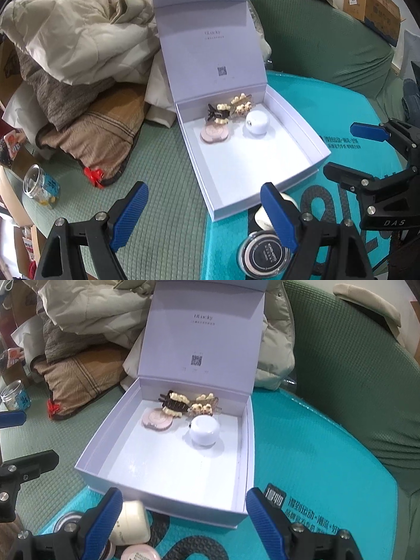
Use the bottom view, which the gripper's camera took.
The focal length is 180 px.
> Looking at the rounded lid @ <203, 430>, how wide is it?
Approx. 0.047 meters
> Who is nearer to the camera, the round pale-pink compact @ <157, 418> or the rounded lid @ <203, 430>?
The rounded lid
